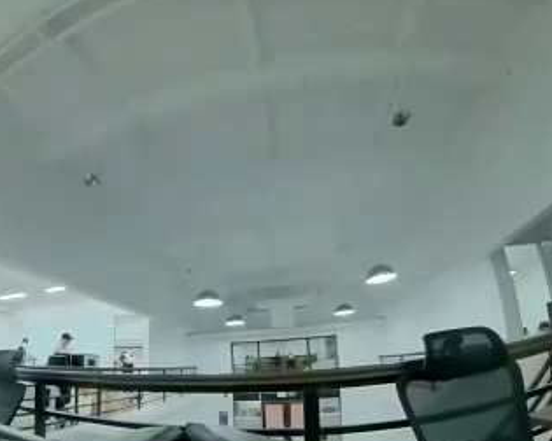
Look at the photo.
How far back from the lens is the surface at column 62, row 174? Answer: approximately 2.719 meters
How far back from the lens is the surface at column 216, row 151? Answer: approximately 3.263 meters
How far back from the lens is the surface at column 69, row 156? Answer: approximately 2.641 meters
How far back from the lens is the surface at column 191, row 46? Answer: approximately 2.227 meters
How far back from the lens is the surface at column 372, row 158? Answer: approximately 3.796 meters
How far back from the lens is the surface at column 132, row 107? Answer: approximately 2.502 meters
